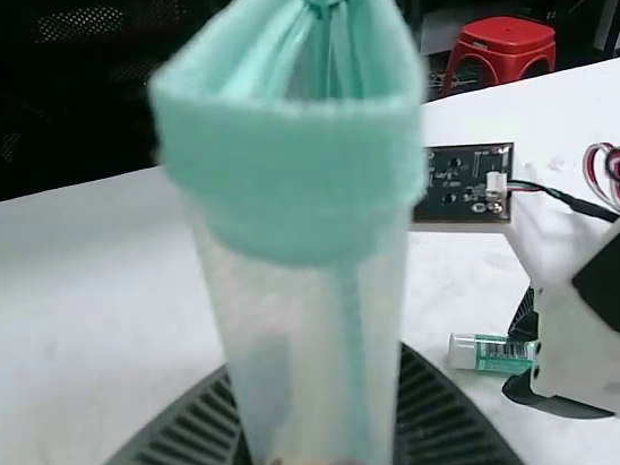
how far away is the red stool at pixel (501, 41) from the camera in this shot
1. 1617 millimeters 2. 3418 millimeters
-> 1
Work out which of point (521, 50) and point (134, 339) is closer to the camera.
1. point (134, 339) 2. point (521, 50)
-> 1
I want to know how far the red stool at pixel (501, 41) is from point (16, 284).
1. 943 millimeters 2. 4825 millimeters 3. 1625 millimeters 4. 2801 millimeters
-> 3
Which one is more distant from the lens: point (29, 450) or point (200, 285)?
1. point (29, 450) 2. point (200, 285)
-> 2
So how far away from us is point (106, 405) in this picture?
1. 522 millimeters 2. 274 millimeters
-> 2
